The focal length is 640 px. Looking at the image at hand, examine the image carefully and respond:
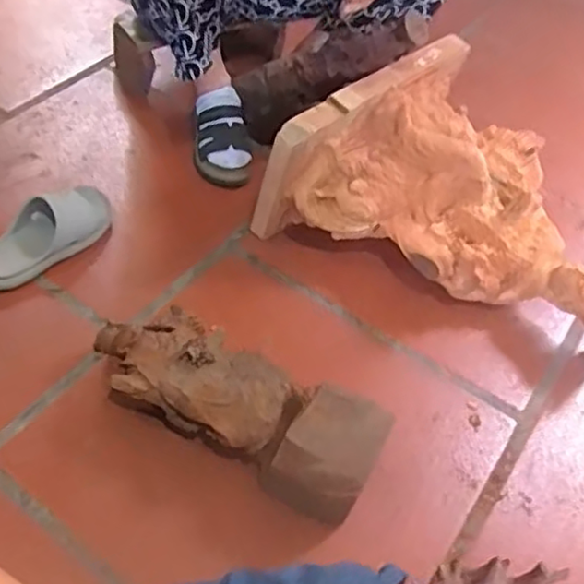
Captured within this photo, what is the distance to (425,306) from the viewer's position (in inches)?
40.79

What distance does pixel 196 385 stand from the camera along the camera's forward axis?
74.9cm

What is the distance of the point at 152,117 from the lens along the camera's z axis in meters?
1.225

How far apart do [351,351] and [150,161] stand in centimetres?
53.3

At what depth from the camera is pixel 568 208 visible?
1.231 meters

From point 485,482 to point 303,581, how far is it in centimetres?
43.6

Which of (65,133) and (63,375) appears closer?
(63,375)

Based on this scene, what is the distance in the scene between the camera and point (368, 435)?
73.6 centimetres

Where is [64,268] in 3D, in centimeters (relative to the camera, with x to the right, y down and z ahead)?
(-34.6, -3.7, 93.0)

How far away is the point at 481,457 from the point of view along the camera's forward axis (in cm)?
86.1

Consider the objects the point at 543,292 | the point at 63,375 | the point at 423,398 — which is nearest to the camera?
the point at 63,375

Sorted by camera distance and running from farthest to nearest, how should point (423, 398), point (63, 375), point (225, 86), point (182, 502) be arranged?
point (225, 86)
point (423, 398)
point (63, 375)
point (182, 502)

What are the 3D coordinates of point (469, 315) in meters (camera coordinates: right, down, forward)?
(0.265, 0.040, 1.035)

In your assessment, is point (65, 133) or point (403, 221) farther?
point (65, 133)

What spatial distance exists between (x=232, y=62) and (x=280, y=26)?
120mm

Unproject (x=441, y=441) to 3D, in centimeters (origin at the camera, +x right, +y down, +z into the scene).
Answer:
(19.2, 19.9, 86.7)

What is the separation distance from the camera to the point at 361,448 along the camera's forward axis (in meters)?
0.722

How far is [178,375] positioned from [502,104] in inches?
38.99

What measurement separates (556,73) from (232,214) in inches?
35.93

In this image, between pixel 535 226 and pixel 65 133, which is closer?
pixel 535 226

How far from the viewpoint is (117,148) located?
45.55 inches

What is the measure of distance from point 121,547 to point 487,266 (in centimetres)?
65.4

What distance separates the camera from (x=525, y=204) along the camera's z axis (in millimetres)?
1013
